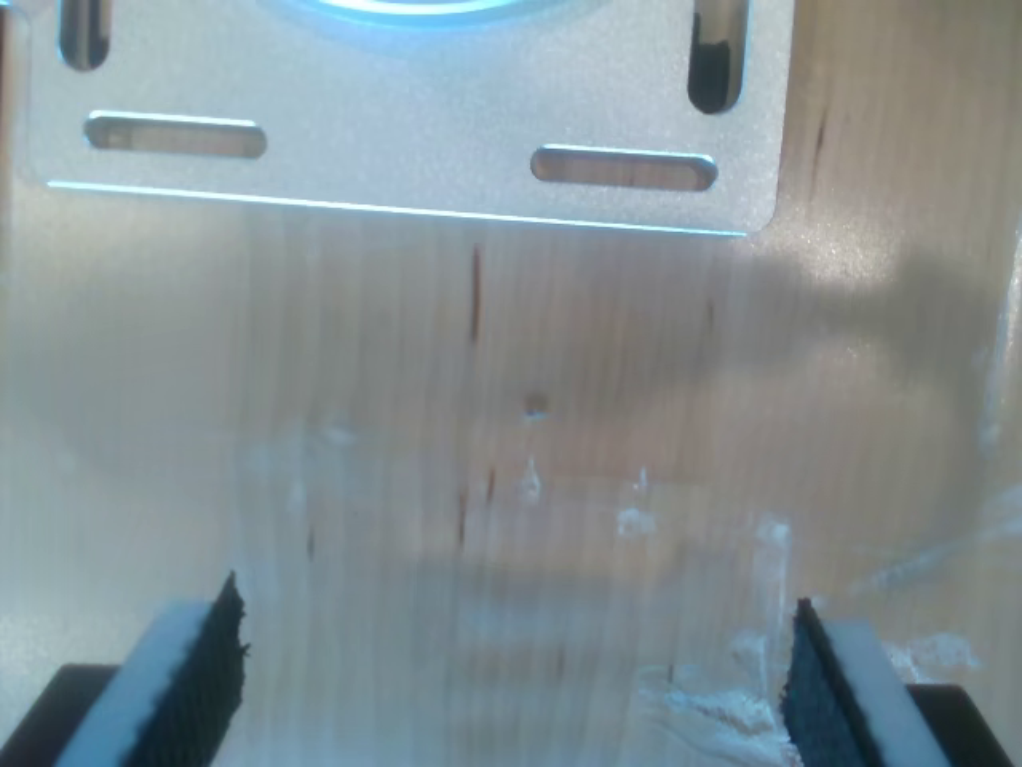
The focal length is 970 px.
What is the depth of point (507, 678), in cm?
18.0
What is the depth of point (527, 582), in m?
0.179
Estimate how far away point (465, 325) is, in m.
0.175
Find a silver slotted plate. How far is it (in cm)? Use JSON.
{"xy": [409, 115], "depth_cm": 16.6}
